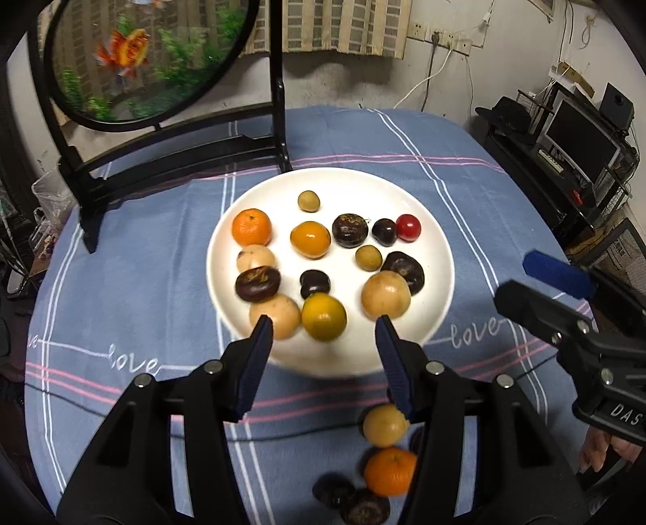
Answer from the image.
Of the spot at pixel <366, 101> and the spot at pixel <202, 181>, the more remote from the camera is the spot at pixel <366, 101>.
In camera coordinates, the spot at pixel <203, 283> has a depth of 10 inches.
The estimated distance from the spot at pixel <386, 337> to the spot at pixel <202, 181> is 14 inches.
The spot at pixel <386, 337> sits 4 inches from the camera.
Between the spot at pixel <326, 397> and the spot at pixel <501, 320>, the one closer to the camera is the spot at pixel <326, 397>.
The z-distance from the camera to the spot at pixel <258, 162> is 15 inches.
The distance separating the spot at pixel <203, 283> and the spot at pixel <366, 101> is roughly 39 inches.
